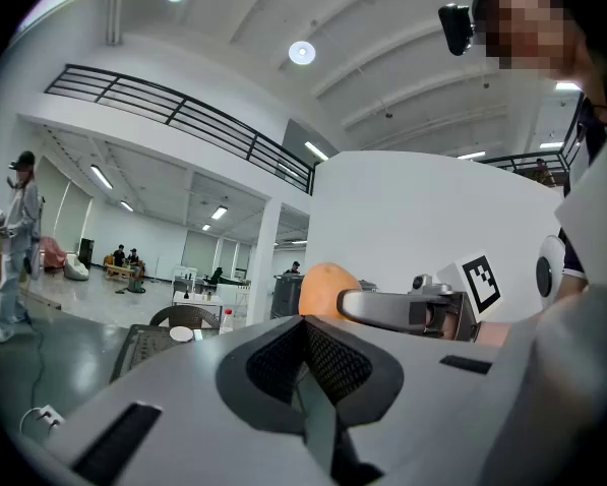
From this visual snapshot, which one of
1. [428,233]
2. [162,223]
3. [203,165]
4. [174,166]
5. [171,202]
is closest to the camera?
[428,233]

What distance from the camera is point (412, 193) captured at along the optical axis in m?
1.785

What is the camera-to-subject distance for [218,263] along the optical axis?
626.7cm

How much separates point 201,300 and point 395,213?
2.880 m

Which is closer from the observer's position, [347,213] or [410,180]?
[410,180]

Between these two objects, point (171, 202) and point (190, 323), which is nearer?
point (190, 323)

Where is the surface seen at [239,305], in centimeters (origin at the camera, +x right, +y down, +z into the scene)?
(-199.7, 196.5, 439.9)

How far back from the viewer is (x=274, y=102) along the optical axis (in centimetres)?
278.0

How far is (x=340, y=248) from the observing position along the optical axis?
97.52 inches

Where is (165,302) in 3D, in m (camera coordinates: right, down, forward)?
(-3.466, 1.508, 2.928)

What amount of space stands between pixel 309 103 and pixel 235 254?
20.978 feet

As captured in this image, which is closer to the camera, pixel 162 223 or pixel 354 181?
pixel 354 181

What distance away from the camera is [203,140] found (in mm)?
1729

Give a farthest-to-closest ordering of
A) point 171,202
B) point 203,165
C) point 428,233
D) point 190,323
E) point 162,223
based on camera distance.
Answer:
1. point 162,223
2. point 171,202
3. point 203,165
4. point 428,233
5. point 190,323

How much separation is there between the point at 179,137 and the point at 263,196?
158.5cm

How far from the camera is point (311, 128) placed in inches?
137.74

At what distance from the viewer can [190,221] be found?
16.330ft

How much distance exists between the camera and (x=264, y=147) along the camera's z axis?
102.38 inches

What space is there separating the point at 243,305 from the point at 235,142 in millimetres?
4447

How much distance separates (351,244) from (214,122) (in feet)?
10.114

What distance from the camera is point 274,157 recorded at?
2.897 m

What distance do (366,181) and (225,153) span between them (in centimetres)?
229.2

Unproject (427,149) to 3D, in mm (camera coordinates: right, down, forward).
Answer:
(3899, -2911, 3607)
